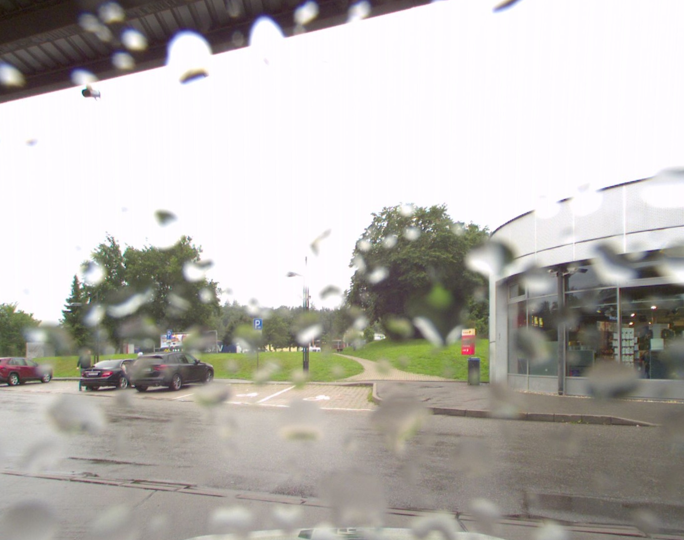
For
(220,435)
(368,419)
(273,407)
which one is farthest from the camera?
(273,407)

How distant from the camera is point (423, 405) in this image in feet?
36.6

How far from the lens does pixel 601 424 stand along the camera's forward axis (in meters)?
9.06

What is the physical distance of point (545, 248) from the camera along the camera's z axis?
14.4 m

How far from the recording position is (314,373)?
2428 centimetres

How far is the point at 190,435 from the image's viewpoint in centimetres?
845

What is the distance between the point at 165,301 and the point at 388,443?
50408mm

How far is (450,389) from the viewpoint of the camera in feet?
50.9

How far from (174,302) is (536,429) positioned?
1871 inches

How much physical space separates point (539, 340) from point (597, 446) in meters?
14.1

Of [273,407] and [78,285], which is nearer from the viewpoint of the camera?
[273,407]

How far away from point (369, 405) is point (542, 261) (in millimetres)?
6582

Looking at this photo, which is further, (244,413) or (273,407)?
(273,407)

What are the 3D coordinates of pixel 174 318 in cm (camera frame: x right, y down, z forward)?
(-1876, 548, 5348)

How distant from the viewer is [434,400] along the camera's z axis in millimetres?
12534

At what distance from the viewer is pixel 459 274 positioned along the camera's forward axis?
44678 mm

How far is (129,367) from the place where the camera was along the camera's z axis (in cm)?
2214

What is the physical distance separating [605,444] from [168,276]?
51121mm

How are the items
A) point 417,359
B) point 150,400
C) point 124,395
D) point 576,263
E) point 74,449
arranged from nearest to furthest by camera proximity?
point 74,449
point 576,263
point 150,400
point 124,395
point 417,359

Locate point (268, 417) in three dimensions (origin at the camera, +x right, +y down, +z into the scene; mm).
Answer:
(-1722, 3394, 10865)

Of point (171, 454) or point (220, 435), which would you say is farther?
point (220, 435)

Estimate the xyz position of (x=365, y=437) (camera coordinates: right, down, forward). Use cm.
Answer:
(40, 281, 788)

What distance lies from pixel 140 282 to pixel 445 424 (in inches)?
1867
